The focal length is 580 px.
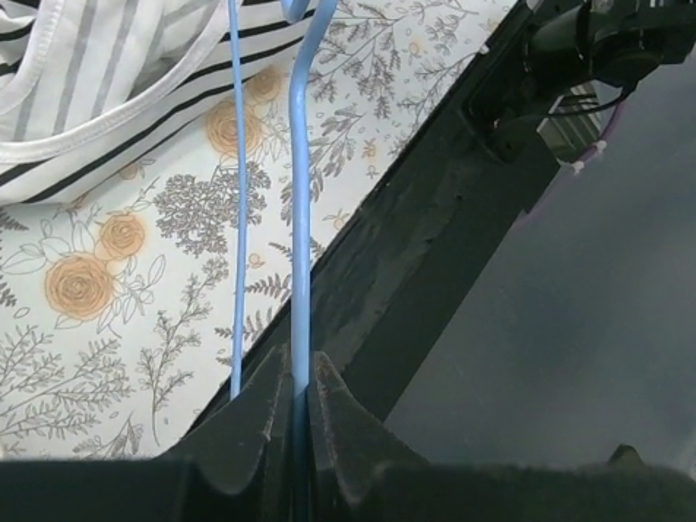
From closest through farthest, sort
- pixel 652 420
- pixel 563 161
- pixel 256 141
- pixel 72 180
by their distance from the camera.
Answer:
pixel 72 180 → pixel 256 141 → pixel 563 161 → pixel 652 420

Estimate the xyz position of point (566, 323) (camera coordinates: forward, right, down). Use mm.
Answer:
(558, 207, 60)

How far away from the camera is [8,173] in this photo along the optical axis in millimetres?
284

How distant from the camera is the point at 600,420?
580 millimetres

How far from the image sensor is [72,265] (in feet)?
1.11

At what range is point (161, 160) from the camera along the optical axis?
0.37 metres

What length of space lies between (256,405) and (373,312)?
350 millimetres

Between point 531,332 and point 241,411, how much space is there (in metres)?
0.48

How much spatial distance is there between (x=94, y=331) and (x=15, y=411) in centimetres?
6.4

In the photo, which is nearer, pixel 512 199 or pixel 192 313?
pixel 192 313

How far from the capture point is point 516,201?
527mm

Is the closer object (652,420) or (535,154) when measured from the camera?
(535,154)

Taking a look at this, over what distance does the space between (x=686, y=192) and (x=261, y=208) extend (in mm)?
504

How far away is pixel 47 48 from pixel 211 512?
0.975 feet

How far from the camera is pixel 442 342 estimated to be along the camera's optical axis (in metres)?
0.48

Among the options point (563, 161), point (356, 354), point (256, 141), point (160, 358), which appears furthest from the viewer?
point (563, 161)

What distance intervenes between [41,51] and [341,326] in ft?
0.86

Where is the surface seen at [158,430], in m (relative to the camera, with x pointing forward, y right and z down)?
(0.361, -0.124, 0.111)

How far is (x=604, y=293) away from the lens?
58.7 centimetres

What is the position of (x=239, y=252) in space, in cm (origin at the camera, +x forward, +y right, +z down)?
(39.0, -7.5, -0.6)

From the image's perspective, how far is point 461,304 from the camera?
1.618 feet

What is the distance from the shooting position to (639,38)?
0.42m

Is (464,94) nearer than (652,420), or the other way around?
(464,94)
